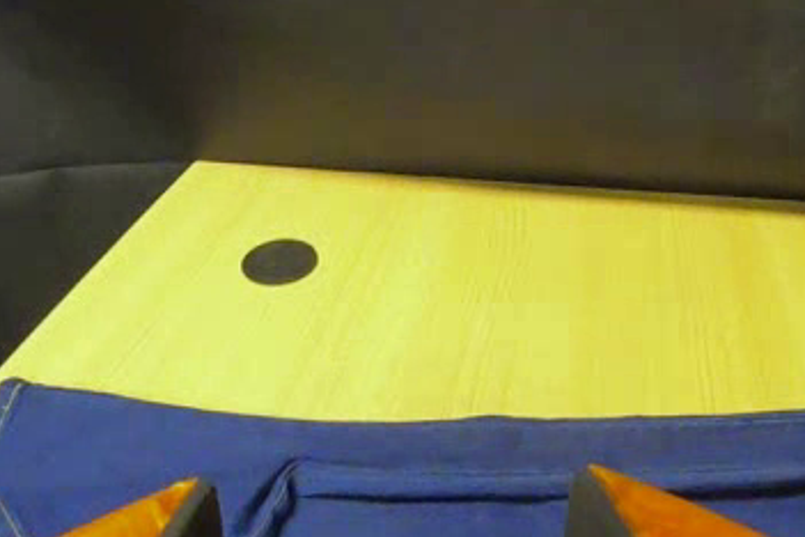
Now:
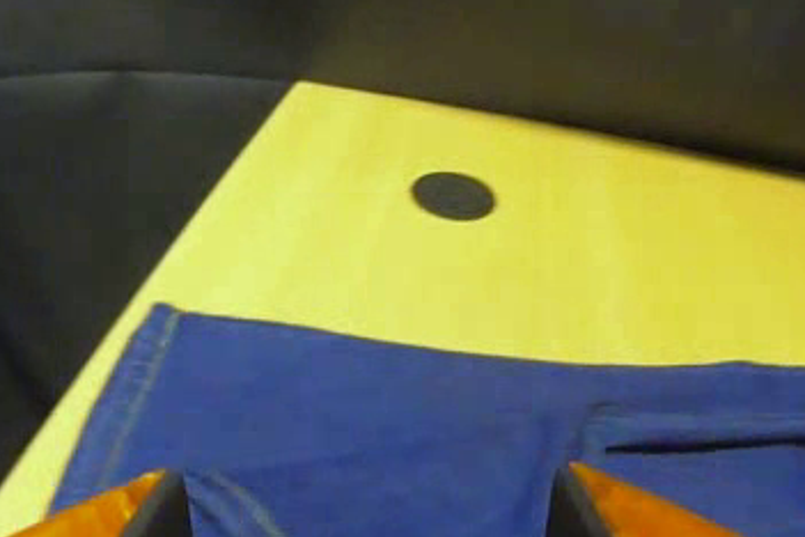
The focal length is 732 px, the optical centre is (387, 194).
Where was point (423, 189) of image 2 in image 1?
[254, 258]
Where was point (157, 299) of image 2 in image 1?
[9, 374]
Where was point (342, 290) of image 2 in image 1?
[157, 357]
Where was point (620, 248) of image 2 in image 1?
[425, 302]
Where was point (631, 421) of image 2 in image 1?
[341, 473]
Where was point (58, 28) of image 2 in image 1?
out of view
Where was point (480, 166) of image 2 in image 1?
[317, 229]
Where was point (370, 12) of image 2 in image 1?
[236, 95]
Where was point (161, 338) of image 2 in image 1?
[5, 407]
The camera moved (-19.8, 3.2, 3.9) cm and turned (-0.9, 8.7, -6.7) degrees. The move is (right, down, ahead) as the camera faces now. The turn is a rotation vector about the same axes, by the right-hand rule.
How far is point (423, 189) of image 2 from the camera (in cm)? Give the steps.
Match in image 1: (254, 258)
Lens distortion: too large to triangulate
Depth by eye ≈ 46.6 cm
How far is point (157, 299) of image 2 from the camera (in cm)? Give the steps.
Match in image 1: (9, 374)
Lens distortion: too large to triangulate
Depth by eye ≈ 34.6 cm
